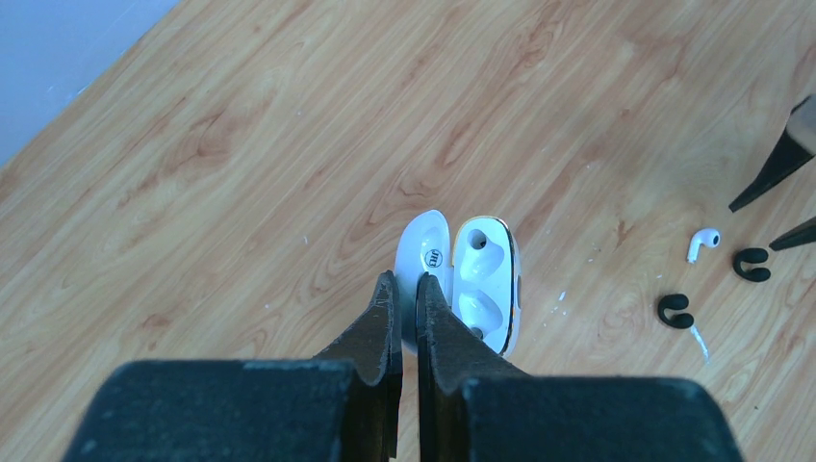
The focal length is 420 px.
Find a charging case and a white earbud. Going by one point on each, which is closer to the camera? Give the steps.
Charging case: pixel (477, 269), depth ≈ 15.3 cm
White earbud: pixel (706, 236), depth ≈ 32.7 cm
Depths: 15.3 < 32.7
Closer to the camera: charging case
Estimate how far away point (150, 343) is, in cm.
35.0
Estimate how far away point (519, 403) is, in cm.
3.2
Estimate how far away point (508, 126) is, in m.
0.376
